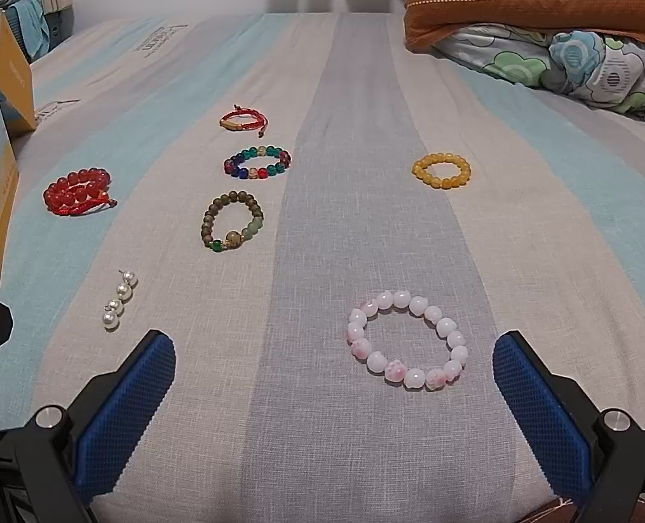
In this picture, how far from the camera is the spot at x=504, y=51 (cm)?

72.4

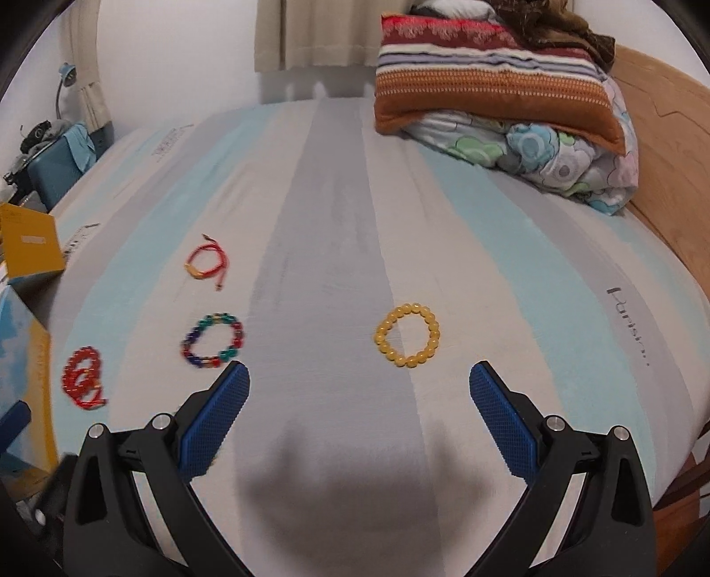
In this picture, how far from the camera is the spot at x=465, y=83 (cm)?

47.2

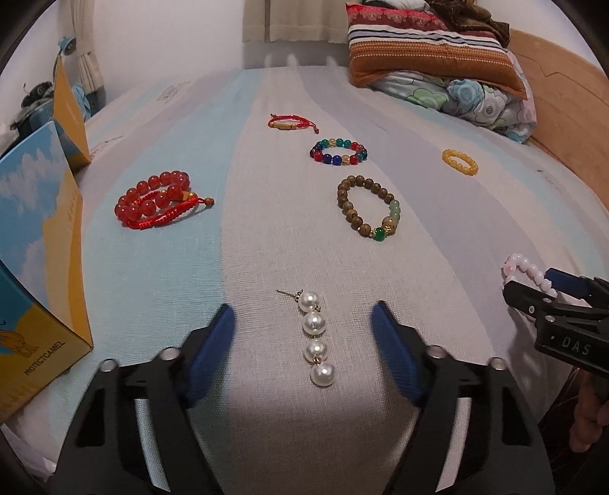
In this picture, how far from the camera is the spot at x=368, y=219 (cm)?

16.9

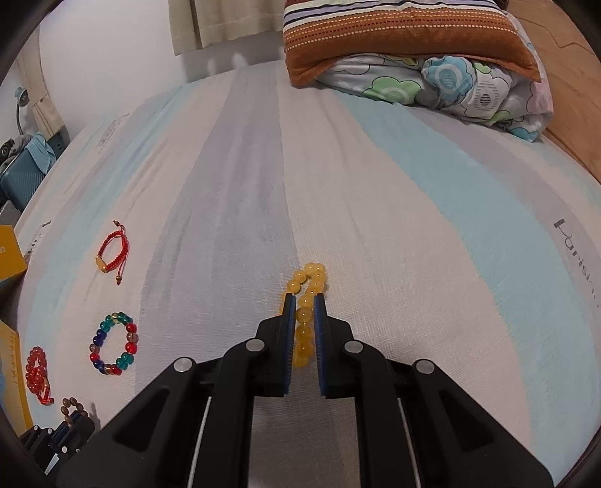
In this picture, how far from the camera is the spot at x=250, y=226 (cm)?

22.1

